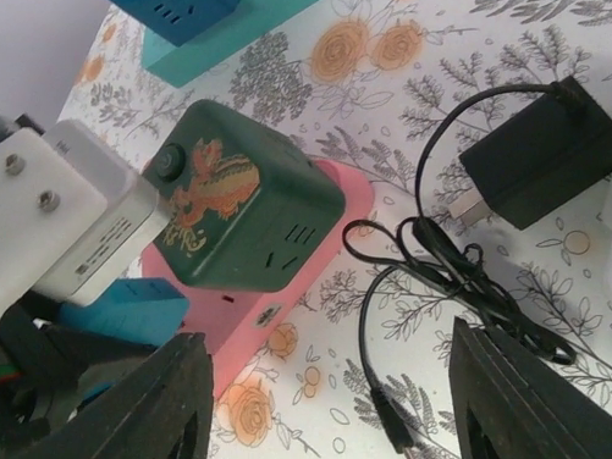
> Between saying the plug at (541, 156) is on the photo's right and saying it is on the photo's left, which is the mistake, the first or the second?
The second.
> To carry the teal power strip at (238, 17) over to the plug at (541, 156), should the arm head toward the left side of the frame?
No.
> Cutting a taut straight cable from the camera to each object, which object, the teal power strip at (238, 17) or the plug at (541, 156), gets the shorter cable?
The plug.
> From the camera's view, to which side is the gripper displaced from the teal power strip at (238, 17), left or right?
Right.
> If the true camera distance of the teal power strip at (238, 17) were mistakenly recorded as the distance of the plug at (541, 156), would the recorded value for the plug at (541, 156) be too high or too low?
Too high.
